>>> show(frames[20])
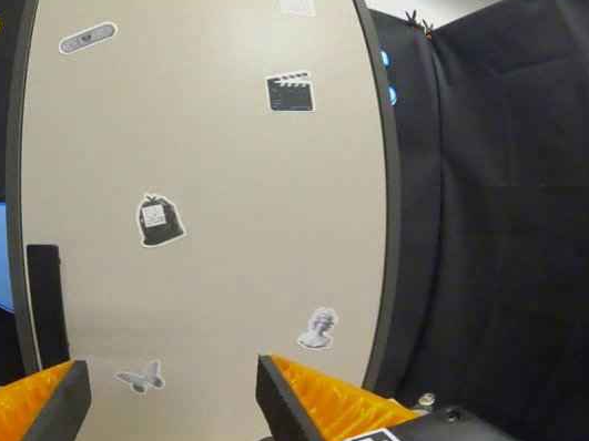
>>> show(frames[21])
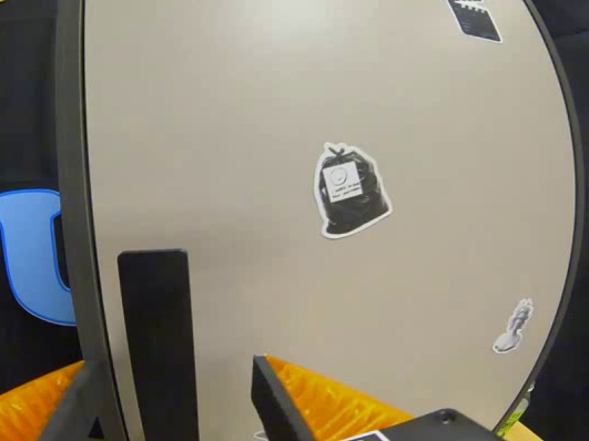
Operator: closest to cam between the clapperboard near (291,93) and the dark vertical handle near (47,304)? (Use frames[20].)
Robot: The dark vertical handle is closest.
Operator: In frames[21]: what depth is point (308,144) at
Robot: About 18.7 cm from the camera.
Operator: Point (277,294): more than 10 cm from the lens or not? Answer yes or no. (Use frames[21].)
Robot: yes
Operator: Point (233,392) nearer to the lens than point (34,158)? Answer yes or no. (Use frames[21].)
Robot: yes
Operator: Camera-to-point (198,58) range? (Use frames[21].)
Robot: It's about 16.5 cm away.
